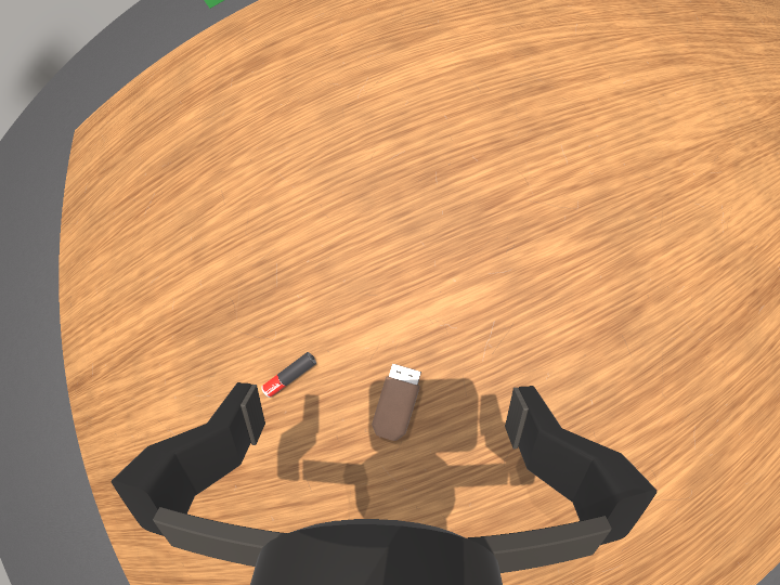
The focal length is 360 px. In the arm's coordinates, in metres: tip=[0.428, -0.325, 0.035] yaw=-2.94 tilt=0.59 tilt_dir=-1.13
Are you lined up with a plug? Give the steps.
Plug: at (397, 402)
Where the gripper would land: (407, 396)
Offset right in the image ≈ -0.006 m
Offset up in the image ≈ -0.004 m
Image right, in the arm's axes = (cos(yaw), sin(yaw)) = (cos(-2.94), sin(-2.94)) = (-0.980, -0.200)
Image up, in the arm's axes = (-sin(yaw), cos(yaw)) = (0.200, -0.980)
Move = offset right × image right + offset up × image up = -0.006 × (-0.980, -0.200) + (-0.004) × (0.200, -0.980) = (0.005, 0.005) m
Target = tip + move = (0.428, -0.325) + (0.005, 0.005) = (0.433, -0.320) m
Distance to move = √(0.005² + 0.005²) = 0.007 m
Lined up (within 0.02 m)? 0.007 < 0.02, so yes
